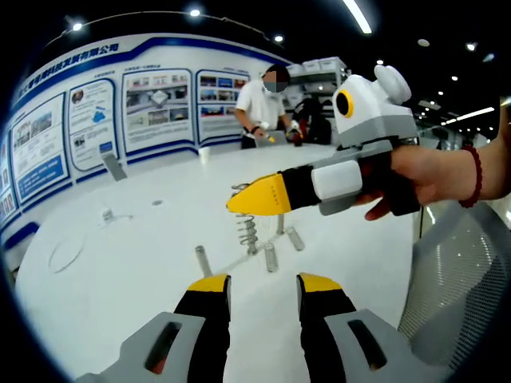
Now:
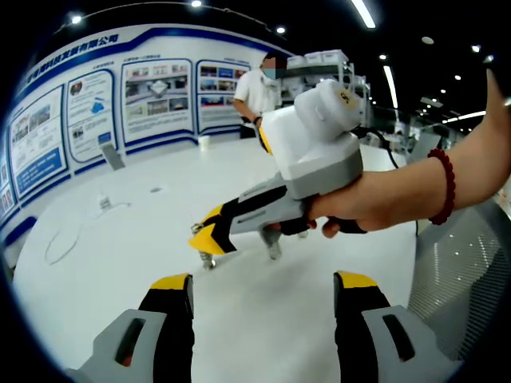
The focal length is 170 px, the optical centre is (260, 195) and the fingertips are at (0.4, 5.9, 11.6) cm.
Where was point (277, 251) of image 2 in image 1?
[274, 265]
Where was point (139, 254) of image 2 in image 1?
[144, 268]
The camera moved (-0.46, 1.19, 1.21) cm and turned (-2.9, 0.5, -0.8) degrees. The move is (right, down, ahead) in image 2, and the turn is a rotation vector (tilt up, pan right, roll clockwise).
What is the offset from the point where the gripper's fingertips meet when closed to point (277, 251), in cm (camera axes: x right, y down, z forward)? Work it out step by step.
Match in image 1: (274, 265)
Lens distortion: small
Without the rotation = (274, 265) rotated by (2.9, -0.5, 0.8) degrees = (271, 255)
Shift in x = 271 - 277 = -6 px, too small to triangulate
Depth by eye ≈ 22.6 cm
Right of the camera ≈ 2.5 cm
Down from the camera ≈ 7.8 cm
From the fingertips = (right, down, depth) - fingertips = (2.5, 7.8, 22.6) - (0.4, 5.9, 11.6) = (2.1, 1.9, 11.0) cm
Between the fingers? no
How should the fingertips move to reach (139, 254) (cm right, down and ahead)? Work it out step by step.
Match in image 1: (144, 268)
Lens distortion: too large to triangulate
Depth by eye ≈ 21.1 cm
Right of the camera ≈ -19.5 cm
Down from the camera ≈ 9.6 cm
From the fingertips = (right, down, depth) - fingertips = (-19.5, 9.6, 21.1) - (0.4, 5.9, 11.6) = (-19.9, 3.7, 9.5) cm
Between the fingers? no
